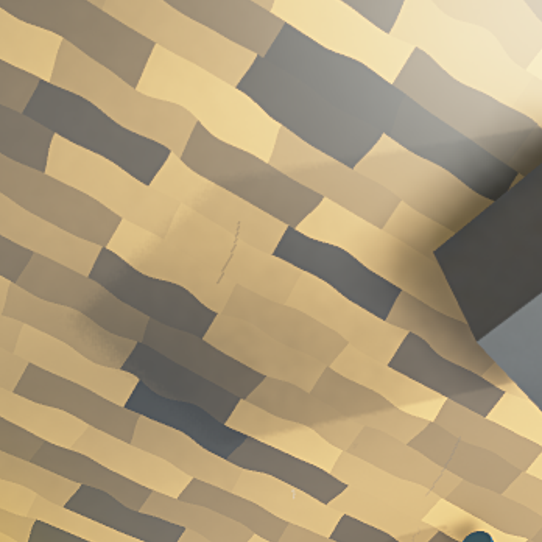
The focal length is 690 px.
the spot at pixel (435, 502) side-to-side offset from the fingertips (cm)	right 4.1
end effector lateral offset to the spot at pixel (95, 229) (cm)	left 3.2
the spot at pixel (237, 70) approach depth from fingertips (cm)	6.3
